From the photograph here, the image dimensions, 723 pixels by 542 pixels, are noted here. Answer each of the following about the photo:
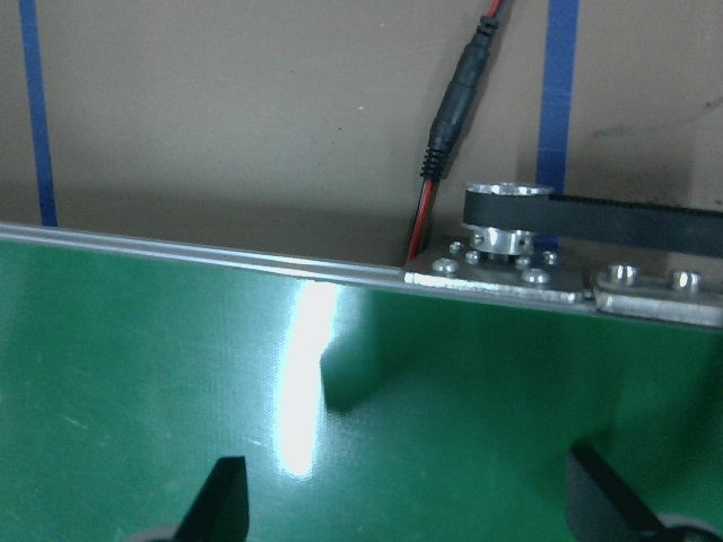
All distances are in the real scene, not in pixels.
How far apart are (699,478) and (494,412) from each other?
0.173 ft

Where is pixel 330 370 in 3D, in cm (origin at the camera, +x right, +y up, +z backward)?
(-1.2, -3.1, -15.9)

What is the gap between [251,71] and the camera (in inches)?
8.69

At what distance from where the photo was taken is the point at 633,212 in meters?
0.137

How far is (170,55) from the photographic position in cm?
23.1

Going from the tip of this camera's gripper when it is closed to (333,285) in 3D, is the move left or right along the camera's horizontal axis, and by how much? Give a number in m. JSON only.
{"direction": "left", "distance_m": 0.021}

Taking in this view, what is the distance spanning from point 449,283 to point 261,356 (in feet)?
0.211

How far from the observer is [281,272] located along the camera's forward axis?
0.157 metres

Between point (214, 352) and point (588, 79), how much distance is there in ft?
0.522

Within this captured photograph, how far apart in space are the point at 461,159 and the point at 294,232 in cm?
7.8

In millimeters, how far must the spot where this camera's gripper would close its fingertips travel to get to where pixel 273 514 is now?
52

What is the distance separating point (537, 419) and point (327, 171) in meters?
0.129

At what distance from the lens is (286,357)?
0.162 meters

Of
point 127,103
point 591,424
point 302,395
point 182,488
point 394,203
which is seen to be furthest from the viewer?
point 127,103

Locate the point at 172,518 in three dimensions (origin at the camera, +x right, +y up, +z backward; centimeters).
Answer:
(-7.2, -9.3, -19.2)

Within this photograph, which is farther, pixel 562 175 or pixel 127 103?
pixel 127 103

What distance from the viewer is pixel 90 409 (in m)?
0.194

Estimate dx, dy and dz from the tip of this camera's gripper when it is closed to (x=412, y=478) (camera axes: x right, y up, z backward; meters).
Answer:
(0.003, -0.004, 0.002)

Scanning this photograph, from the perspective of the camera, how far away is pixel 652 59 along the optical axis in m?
0.176

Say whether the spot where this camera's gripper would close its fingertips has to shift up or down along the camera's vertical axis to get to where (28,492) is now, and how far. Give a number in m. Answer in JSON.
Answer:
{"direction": "down", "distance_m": 0.033}

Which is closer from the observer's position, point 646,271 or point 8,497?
point 646,271

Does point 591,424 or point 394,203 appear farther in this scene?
point 394,203

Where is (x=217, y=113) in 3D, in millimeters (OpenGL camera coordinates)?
(-66, 68, -229)

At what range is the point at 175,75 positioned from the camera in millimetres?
232

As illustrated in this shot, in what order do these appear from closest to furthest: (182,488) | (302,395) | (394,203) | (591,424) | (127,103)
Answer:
(591,424) < (302,395) < (182,488) < (394,203) < (127,103)

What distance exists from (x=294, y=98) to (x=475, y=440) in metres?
0.151

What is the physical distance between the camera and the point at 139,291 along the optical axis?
17.5cm
